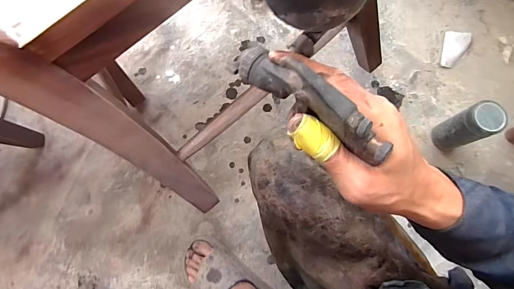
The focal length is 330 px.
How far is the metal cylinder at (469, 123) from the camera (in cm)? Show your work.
Opposite edges: (432, 140), (505, 111)
Actual span ≈ 17.6 cm
Span in the image = √((505 - 432)² + (140 - 111)²) = 79 px
Depth = focal length · actual span / span in the image = 330 · 17.6 / 79 = 73.5 cm
